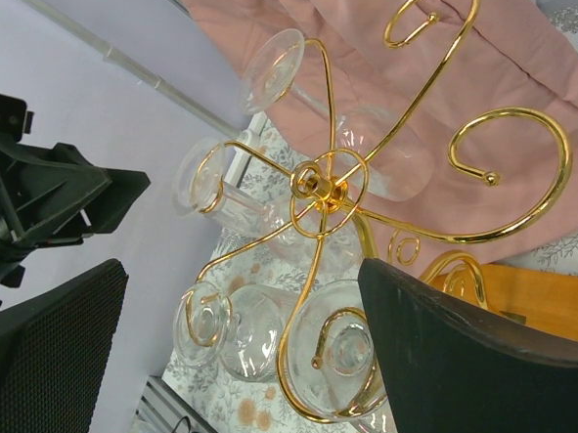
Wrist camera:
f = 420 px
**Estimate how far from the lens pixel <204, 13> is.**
57.3cm

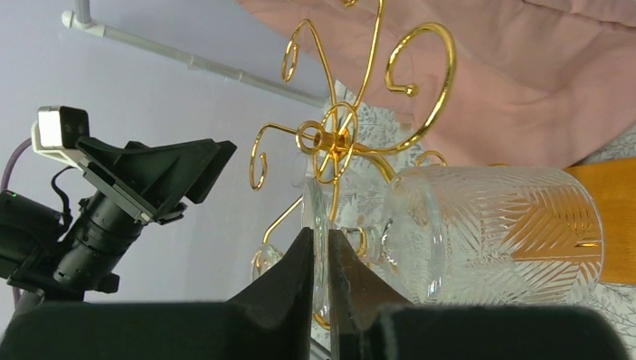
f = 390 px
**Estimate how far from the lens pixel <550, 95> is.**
42.3cm

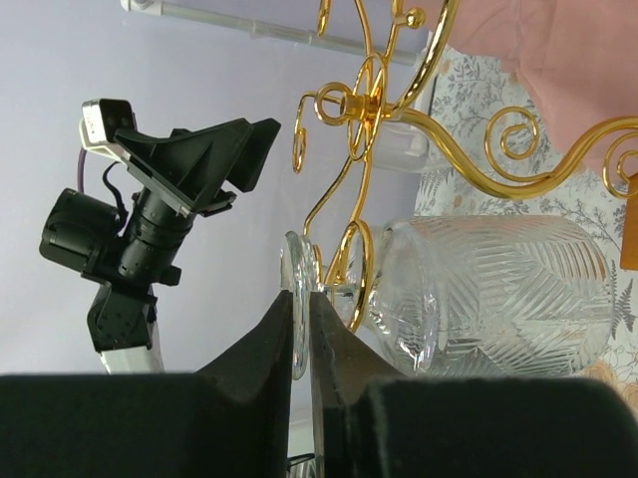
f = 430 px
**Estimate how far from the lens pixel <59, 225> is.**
39.2cm

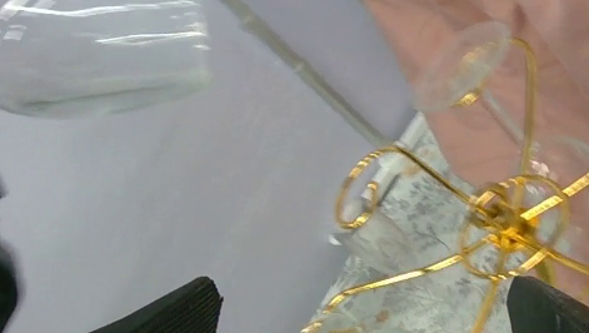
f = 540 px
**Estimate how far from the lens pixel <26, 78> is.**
22.3cm

